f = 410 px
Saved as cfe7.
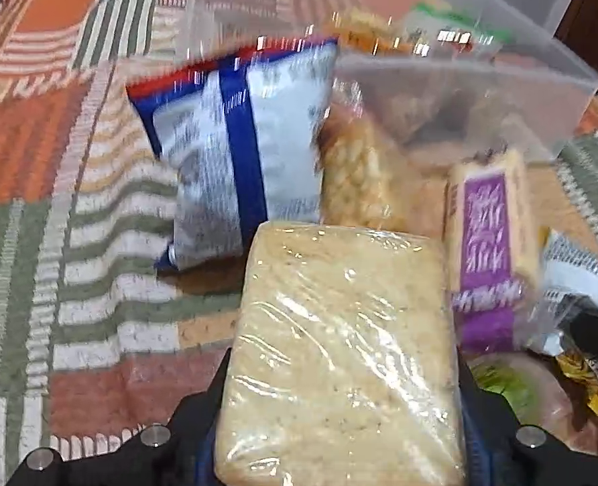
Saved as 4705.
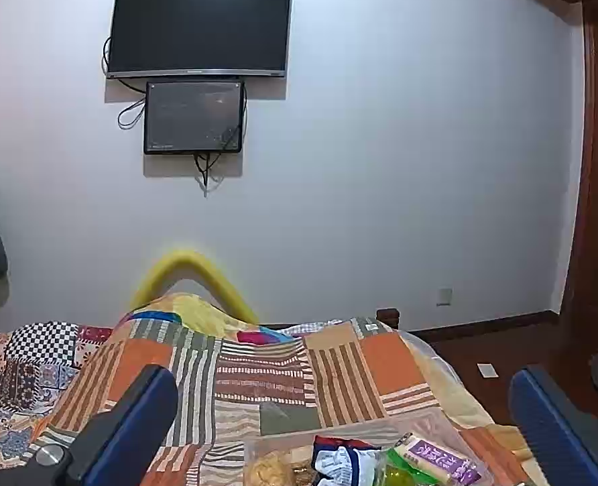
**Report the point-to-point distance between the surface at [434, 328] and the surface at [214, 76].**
161.9 centimetres.

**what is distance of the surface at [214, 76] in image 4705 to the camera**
150.7 centimetres.

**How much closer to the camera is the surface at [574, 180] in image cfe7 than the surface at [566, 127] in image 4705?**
171.7 centimetres.

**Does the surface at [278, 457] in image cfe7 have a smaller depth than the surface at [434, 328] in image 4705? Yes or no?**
Yes.

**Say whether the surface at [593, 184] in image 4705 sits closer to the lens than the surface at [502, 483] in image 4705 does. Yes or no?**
No.

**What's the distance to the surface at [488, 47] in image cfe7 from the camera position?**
20.7 centimetres.

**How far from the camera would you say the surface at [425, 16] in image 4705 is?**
166.3 centimetres.

